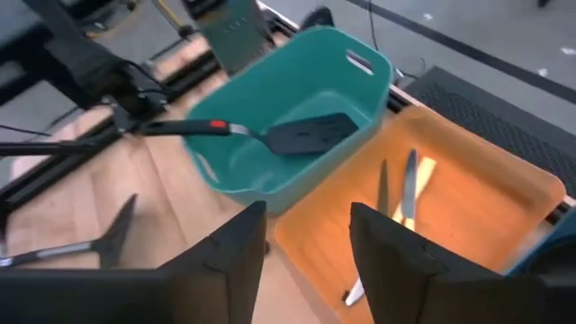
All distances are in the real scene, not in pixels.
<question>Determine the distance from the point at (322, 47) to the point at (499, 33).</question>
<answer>164.9 centimetres</answer>
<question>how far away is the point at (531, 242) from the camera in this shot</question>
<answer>30.9 centimetres</answer>
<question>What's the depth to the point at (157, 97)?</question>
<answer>64.0 centimetres</answer>
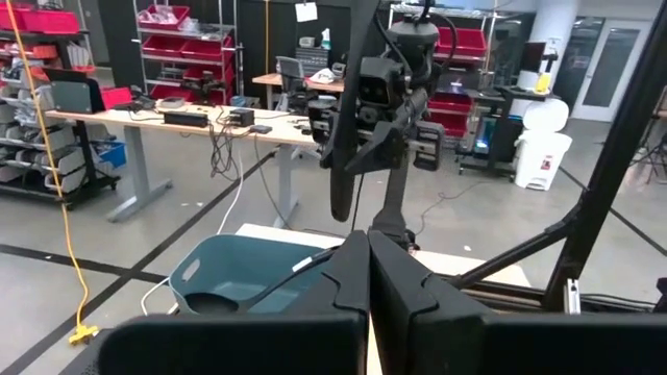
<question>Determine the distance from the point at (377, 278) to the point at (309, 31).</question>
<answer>524.4 centimetres</answer>
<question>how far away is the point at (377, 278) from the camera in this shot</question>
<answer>8.3 centimetres</answer>
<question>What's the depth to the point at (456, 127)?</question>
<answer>448.9 centimetres</answer>
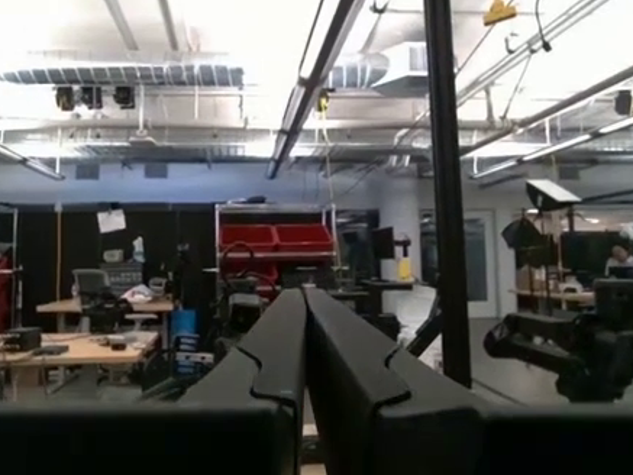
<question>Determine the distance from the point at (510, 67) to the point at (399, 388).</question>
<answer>473.7 centimetres</answer>
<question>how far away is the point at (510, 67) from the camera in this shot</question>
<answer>424.4 centimetres</answer>
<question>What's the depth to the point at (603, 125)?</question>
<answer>544.4 centimetres</answer>
